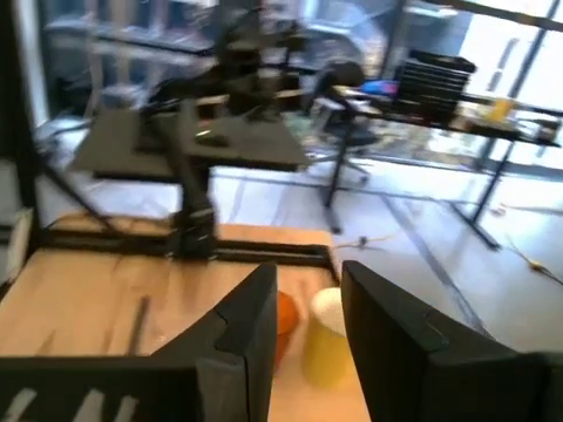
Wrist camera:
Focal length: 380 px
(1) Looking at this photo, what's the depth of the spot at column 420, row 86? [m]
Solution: 2.48m
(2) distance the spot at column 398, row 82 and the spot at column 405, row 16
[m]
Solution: 1.75m
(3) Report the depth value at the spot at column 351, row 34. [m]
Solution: 3.69m
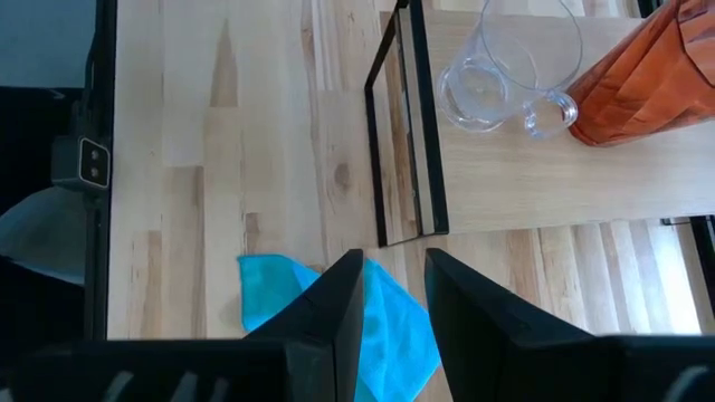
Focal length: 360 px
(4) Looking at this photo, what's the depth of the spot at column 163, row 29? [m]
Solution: 0.44m
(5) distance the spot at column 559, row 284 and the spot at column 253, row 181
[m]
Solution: 0.39m
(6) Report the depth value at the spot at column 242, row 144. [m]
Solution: 0.42m
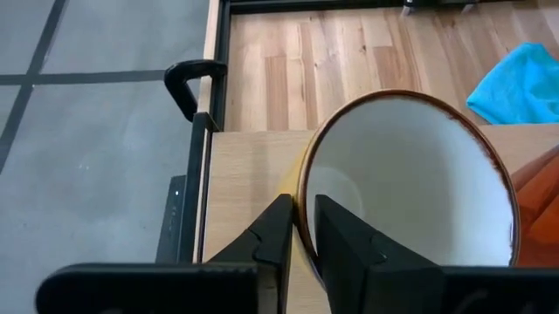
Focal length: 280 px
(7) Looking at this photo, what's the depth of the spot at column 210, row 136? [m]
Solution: 0.25m
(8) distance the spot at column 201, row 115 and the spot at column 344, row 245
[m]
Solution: 0.20m
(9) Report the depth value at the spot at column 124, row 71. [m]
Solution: 1.54m
